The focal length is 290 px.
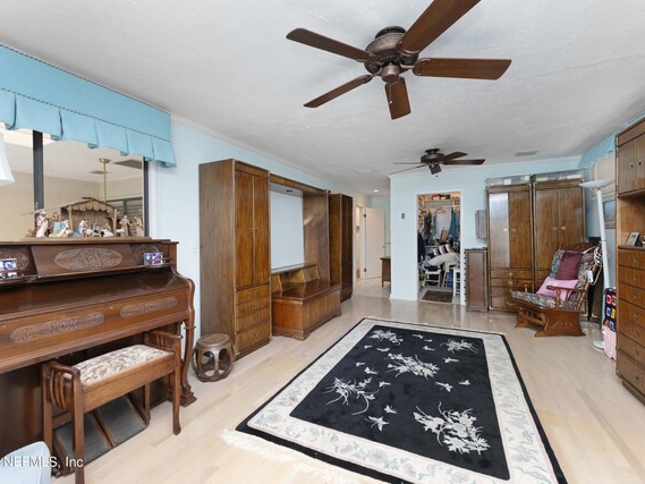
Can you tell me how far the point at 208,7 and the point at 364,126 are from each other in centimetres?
206

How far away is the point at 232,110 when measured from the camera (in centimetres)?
285

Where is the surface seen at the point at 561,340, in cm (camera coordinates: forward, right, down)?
(348, 288, 119)

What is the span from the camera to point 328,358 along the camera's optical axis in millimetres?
3011

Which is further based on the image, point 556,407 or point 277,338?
point 277,338

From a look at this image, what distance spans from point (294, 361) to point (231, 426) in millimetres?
1070

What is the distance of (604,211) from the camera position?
4021mm

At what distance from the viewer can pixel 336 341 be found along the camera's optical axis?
351 centimetres

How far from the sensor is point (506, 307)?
4.75m

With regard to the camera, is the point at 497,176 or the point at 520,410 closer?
the point at 520,410

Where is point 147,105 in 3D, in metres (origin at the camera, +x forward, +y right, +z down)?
(2.64, -1.61, -1.25)

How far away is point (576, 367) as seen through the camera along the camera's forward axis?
2.78 meters

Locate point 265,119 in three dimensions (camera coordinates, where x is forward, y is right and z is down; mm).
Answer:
(3075, -609, -1307)

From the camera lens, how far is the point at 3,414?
1574 millimetres

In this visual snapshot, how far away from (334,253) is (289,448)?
12.5 ft

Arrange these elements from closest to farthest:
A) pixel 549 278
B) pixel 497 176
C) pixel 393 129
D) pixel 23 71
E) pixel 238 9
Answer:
pixel 238 9
pixel 23 71
pixel 393 129
pixel 549 278
pixel 497 176

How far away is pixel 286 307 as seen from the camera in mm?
3717

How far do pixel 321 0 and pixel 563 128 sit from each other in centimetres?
348

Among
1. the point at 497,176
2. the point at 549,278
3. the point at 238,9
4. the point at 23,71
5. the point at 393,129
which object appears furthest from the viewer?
the point at 497,176

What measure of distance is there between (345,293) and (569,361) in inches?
140

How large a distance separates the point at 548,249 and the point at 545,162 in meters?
1.56

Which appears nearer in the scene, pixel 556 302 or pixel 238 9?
pixel 238 9

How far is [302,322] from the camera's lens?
3628 mm
